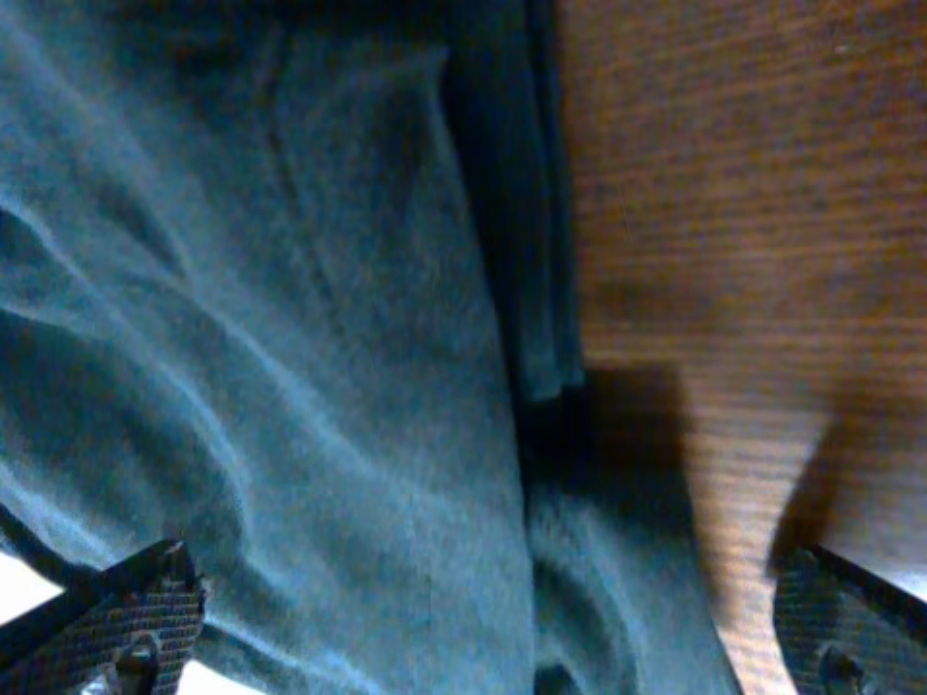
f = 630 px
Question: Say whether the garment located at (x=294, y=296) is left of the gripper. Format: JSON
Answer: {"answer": true}

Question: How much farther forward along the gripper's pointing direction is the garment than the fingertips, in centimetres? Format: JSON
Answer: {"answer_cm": 2.7}

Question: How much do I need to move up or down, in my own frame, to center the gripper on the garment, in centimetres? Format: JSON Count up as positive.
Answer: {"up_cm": 3.5}

